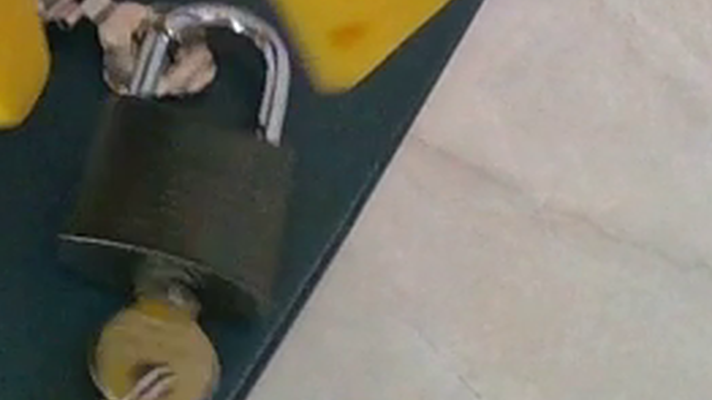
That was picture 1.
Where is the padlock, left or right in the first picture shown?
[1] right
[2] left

2

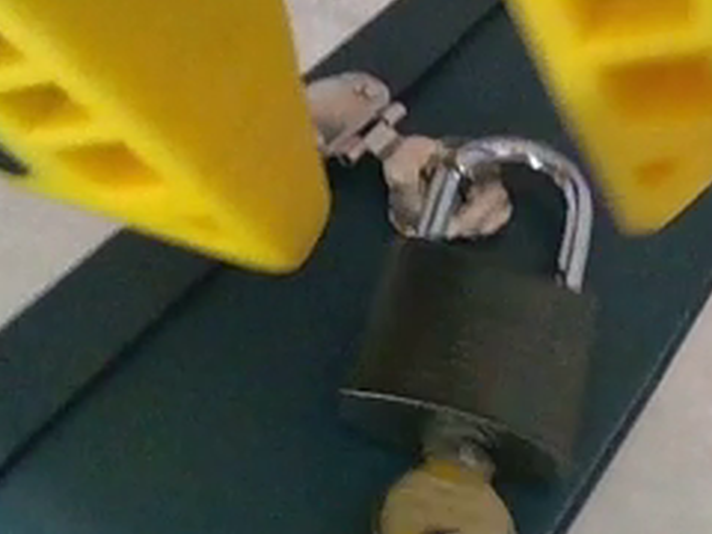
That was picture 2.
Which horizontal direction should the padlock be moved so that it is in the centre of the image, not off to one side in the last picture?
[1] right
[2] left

2

